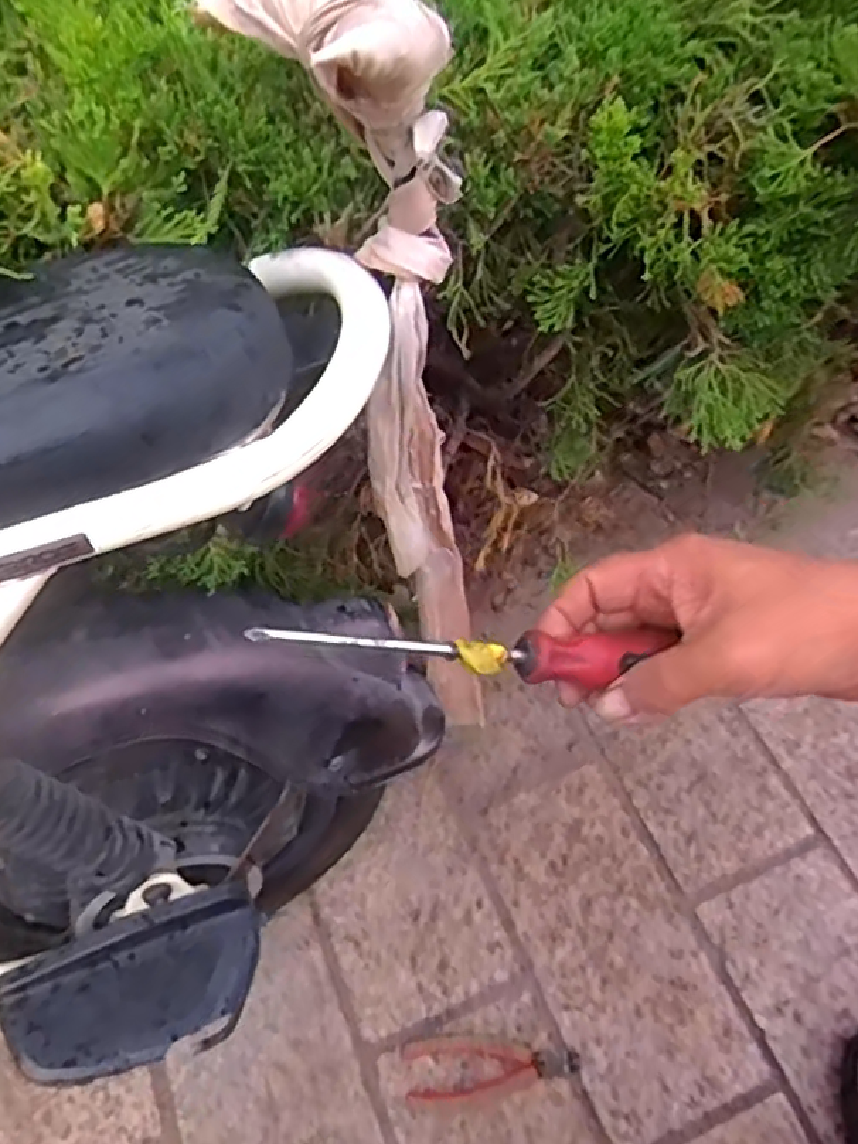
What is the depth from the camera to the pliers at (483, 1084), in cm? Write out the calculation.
Edges: (402, 1058), (580, 1059)
Actual span across the line of sight ≈ 14.7 cm
Span in pixels = √((580 - 402)² + (1059 - 1058)²) = 178 px
Focal length ≈ 830 px
Distance from the camera = focal length · actual span / span in pixels = 830 · 14.7 / 178 = 68.5 cm
